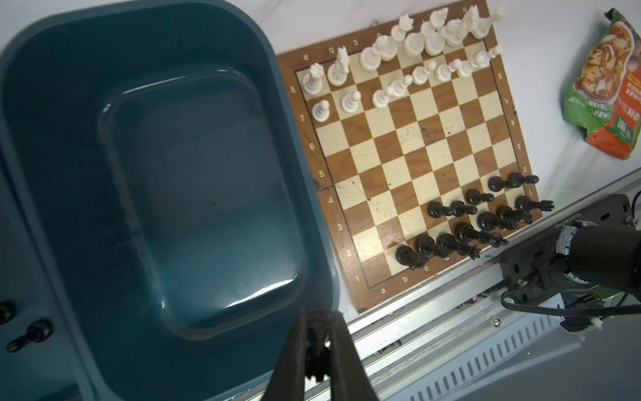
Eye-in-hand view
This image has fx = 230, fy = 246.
> What's the z-distance of pixel (348, 364) from the camera, in centimeters?
6.8
> Could you work out the distance between pixel (563, 79) and pixel (235, 25), in centimeters?
38.3
> Figure out whether pixel (235, 25) or pixel (526, 110) is nearer the camera.
pixel (235, 25)
> what's the real distance pixel (526, 110) to pixel (114, 67)
(in centimeters)
41.4
> For pixel (563, 79) and pixel (421, 234), how much farther from the camera is the first, in centimeters?
4.6
